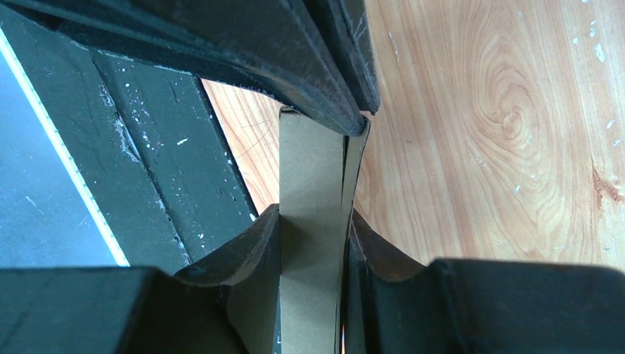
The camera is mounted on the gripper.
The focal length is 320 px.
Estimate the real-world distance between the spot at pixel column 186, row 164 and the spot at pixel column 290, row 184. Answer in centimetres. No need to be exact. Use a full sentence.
The spot at pixel column 186, row 164 and the spot at pixel column 290, row 184 are 13 cm apart.
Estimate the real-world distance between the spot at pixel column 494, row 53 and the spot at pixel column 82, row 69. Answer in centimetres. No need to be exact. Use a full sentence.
The spot at pixel column 494, row 53 and the spot at pixel column 82, row 69 are 26 cm apart.
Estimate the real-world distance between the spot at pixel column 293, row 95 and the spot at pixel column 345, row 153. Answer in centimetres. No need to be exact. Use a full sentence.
The spot at pixel column 293, row 95 and the spot at pixel column 345, row 153 are 5 cm apart.
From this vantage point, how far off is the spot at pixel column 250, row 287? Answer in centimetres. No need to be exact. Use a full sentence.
From where the picture was taken, the spot at pixel column 250, row 287 is about 6 cm away.
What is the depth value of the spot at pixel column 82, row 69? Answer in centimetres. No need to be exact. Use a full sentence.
The spot at pixel column 82, row 69 appears at a camera distance of 21 cm.
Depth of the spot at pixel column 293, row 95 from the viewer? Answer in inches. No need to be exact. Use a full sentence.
The range from the camera to the spot at pixel column 293, row 95 is 3 in.
